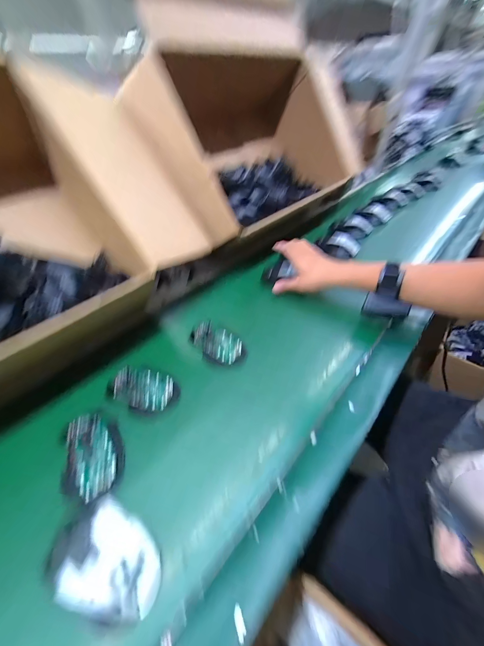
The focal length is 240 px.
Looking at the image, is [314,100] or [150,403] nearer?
[150,403]

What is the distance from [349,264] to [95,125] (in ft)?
1.88

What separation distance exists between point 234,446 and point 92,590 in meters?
0.18

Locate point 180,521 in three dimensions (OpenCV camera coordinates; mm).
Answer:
(-66, 214, 259)

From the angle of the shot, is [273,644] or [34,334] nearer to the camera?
[34,334]

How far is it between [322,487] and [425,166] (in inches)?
68.78

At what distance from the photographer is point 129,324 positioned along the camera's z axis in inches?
20.64

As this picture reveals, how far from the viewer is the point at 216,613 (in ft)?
0.70

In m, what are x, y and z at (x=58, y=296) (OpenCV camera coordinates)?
(-0.317, -0.046, 0.415)

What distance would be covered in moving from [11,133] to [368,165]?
1269mm

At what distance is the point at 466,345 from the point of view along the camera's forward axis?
90.3 cm

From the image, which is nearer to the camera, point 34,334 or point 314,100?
point 34,334

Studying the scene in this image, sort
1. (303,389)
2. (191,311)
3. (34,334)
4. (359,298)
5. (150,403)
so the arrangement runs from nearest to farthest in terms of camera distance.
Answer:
(34,334), (150,403), (303,389), (359,298), (191,311)

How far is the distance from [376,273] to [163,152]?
1.581ft

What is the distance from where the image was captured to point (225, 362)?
0.41 m

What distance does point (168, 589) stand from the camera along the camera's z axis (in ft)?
0.73

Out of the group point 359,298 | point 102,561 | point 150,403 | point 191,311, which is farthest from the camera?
point 191,311

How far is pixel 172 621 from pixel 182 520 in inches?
2.72

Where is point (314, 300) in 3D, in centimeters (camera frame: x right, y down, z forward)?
(15.0, -4.7, 49.8)

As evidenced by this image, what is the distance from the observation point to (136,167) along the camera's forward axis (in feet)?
1.71

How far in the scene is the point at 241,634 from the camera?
0.20 metres

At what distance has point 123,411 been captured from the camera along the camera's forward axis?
35.6 centimetres

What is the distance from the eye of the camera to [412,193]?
884 millimetres
